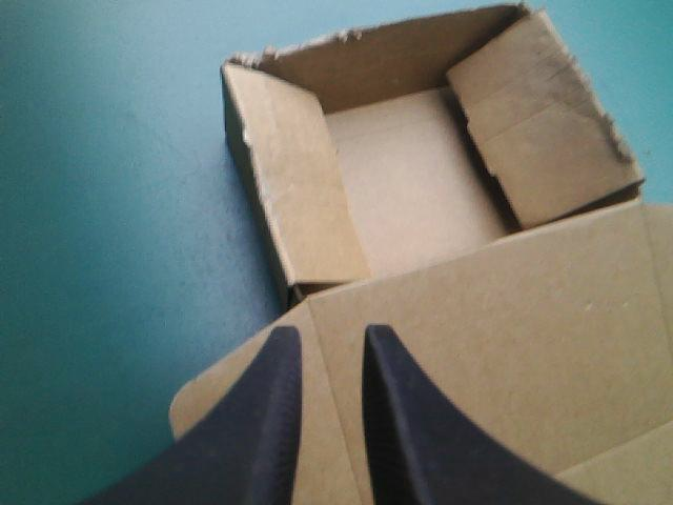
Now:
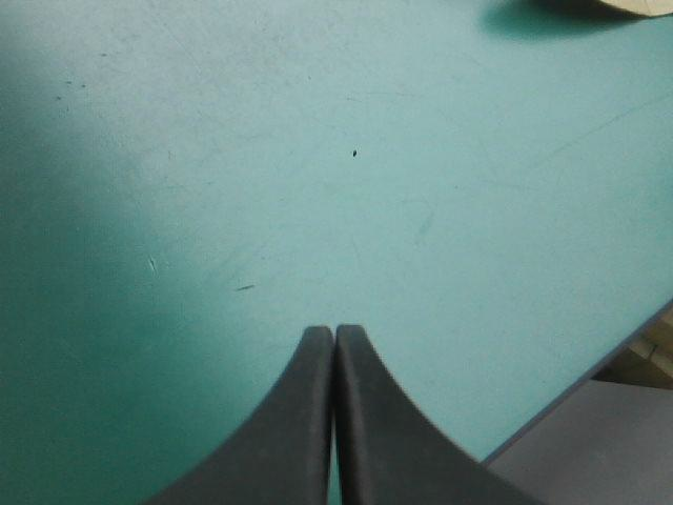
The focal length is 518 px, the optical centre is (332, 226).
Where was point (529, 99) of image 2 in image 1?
hidden
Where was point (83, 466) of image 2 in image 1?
out of view
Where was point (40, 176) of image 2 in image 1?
[117, 404]
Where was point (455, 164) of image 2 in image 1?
hidden
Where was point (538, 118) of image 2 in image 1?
hidden
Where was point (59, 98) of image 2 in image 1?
[141, 325]
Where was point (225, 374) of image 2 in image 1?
out of view
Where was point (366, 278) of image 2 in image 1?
out of view
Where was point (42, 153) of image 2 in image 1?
[121, 380]
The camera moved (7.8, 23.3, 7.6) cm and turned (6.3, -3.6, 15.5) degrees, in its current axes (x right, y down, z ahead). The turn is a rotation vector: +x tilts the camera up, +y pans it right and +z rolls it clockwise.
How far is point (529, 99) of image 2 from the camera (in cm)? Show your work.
In image 1: hidden, so can't triangulate
Depth ≈ 31.2 cm
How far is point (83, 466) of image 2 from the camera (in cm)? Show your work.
In image 1: out of view, so can't triangulate
Depth ≈ 22.2 cm
